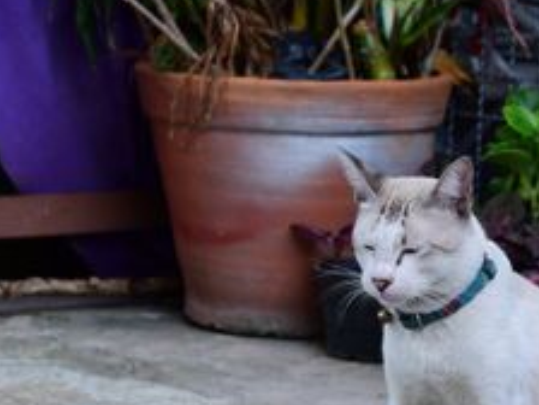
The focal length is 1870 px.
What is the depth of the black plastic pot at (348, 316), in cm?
412.1
